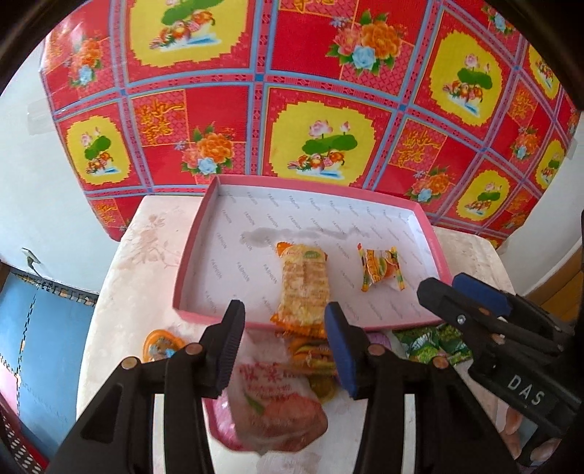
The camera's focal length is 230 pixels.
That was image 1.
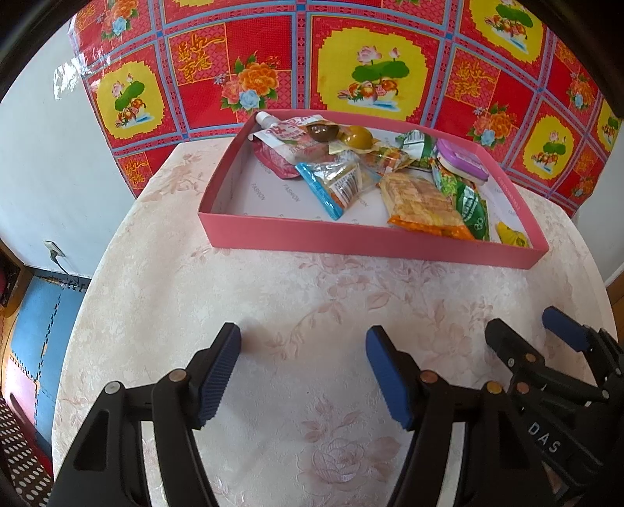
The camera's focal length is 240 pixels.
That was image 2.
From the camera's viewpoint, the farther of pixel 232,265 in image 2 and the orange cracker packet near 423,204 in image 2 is pixel 232,265 in image 2.
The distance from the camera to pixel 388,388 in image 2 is 0.081 m.
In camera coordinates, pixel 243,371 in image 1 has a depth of 0.117 m.
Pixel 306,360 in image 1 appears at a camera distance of 0.142 m.
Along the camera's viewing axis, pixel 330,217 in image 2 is 0.170 m out.
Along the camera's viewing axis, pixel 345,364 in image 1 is 0.076 m out.
